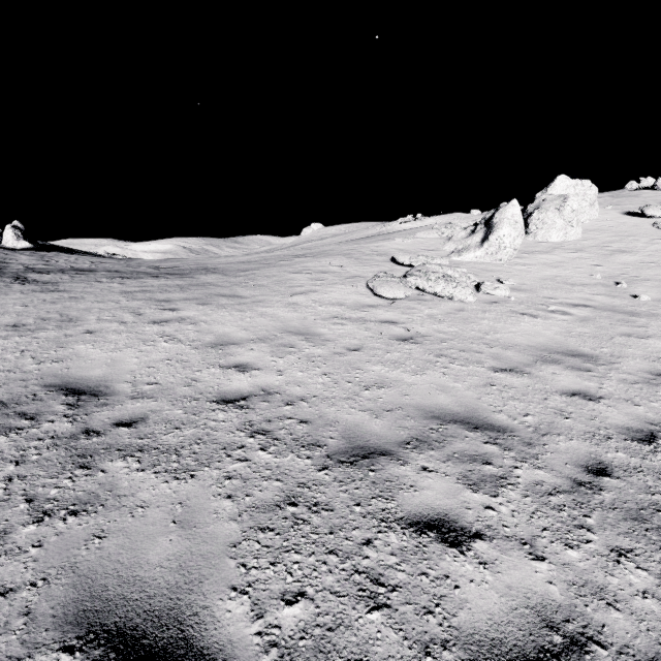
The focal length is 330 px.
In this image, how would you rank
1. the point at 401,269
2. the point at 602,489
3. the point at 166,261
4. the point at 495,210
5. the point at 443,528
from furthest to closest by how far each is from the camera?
the point at 166,261 > the point at 495,210 > the point at 401,269 > the point at 602,489 > the point at 443,528

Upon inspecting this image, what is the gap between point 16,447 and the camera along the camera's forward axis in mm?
3830

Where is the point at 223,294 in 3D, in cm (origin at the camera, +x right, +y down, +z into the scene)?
(-347, -116, 1073)

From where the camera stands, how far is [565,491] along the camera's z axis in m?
3.58

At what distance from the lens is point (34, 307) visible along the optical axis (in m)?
9.18

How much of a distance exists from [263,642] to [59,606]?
1.46m

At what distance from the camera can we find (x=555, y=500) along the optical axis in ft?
11.3

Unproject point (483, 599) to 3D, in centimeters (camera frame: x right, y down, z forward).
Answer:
(116, 203, 249)

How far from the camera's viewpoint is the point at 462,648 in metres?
2.20

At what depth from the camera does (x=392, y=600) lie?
2.45m

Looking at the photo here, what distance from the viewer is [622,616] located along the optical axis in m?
2.45

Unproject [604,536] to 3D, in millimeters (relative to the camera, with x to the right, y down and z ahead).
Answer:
(2552, 1918, 3076)

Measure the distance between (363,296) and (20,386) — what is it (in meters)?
7.94

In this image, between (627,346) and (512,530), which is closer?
(512,530)

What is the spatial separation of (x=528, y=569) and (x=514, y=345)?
18.4 feet

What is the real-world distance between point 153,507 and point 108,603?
32.8 inches

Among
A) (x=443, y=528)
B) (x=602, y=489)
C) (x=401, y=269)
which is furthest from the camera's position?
(x=401, y=269)

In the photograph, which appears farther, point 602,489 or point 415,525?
point 602,489

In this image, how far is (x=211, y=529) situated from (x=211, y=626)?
2.53 feet

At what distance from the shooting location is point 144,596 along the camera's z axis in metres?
2.38

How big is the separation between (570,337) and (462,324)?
2469 mm

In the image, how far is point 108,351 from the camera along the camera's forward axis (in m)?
6.45

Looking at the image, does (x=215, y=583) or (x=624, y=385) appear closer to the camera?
(x=215, y=583)
